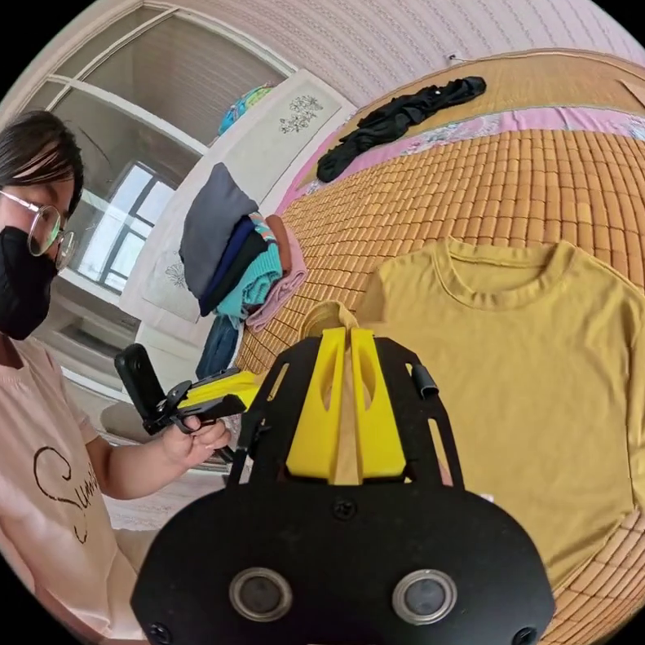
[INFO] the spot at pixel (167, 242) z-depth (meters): 0.853
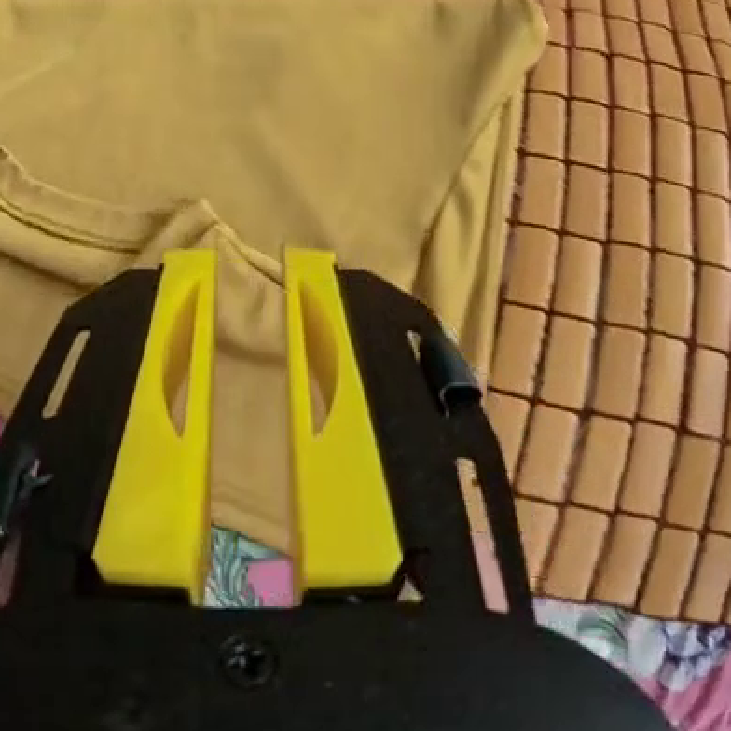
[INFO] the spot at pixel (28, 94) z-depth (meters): 0.245
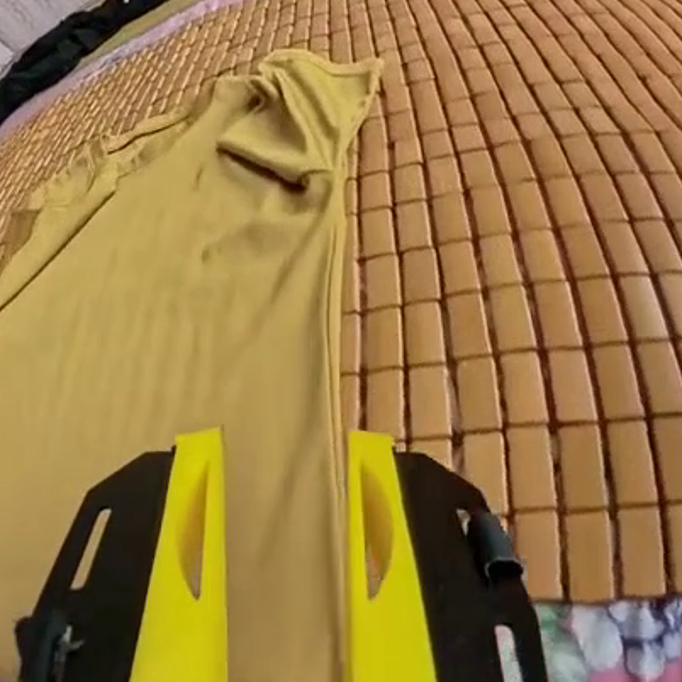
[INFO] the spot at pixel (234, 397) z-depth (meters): 0.238
